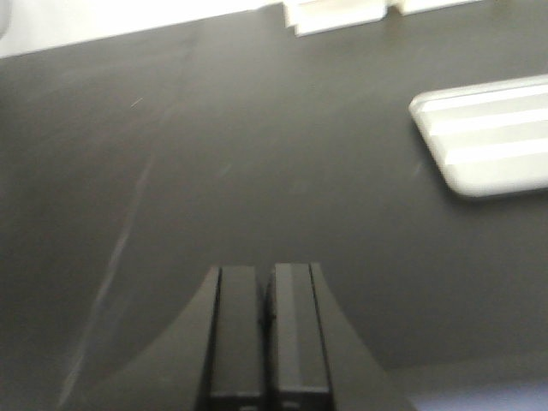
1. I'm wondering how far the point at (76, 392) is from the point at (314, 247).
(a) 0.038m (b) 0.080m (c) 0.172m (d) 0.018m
(c) 0.172m
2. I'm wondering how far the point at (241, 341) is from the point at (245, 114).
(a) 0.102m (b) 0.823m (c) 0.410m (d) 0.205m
(c) 0.410m
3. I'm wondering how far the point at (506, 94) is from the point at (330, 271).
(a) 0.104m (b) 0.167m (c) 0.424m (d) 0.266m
(d) 0.266m
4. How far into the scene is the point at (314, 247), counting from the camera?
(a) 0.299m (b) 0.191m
(a) 0.299m
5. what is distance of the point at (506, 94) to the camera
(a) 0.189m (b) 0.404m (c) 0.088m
(b) 0.404m
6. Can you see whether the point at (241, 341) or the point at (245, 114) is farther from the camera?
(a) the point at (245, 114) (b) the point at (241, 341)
(a) the point at (245, 114)
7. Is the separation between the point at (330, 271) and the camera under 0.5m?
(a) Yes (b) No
(a) Yes
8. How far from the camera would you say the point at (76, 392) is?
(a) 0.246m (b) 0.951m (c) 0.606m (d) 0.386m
(a) 0.246m
